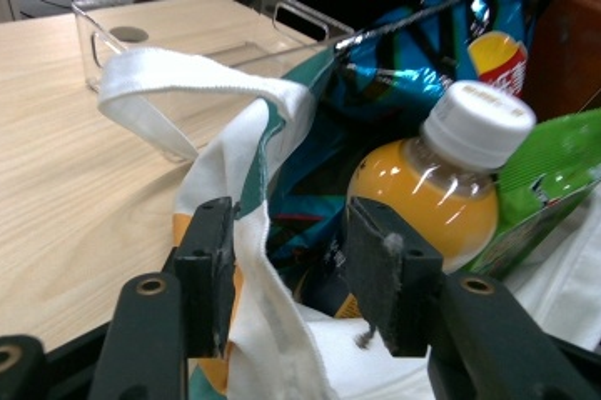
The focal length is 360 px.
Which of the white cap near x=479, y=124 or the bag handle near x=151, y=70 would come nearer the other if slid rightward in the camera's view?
the bag handle

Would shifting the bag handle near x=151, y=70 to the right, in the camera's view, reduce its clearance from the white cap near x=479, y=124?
yes

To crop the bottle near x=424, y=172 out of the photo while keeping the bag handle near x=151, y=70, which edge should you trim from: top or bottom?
bottom

